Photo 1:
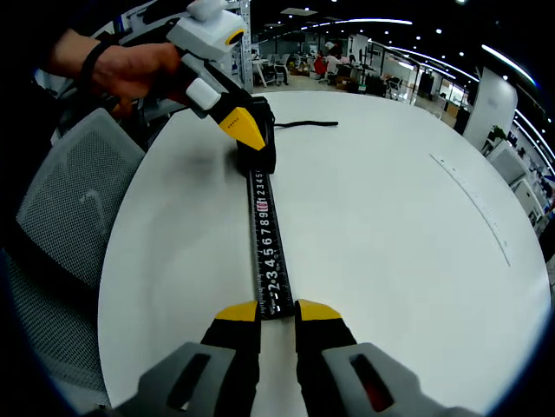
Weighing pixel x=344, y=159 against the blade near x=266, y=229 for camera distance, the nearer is the blade near x=266, y=229.
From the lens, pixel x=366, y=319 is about 11.3 cm away.
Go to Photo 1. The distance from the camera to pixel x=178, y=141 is 29.9 cm.
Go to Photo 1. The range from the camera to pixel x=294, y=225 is 17.1 cm.
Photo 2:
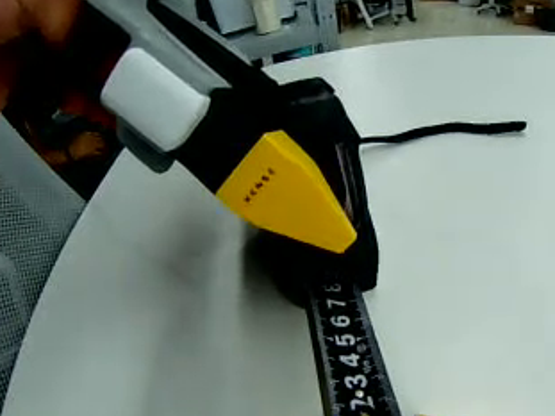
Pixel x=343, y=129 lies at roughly 15.0 cm from the camera.
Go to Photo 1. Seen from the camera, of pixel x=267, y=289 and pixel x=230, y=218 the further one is pixel x=230, y=218.
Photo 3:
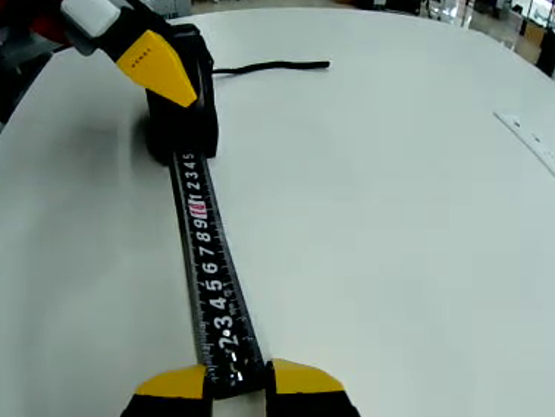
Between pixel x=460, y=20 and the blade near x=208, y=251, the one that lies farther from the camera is pixel x=460, y=20.
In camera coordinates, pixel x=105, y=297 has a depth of 13.7 cm.
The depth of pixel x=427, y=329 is 13.6 cm.
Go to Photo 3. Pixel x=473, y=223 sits 18.4 cm from the camera.
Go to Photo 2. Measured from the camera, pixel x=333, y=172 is 14.9 cm away.
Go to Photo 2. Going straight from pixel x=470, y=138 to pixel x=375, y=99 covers 11.8 cm.
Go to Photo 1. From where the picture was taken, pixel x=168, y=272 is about 13.8 cm away.
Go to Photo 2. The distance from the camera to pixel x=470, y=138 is 25.1 cm.
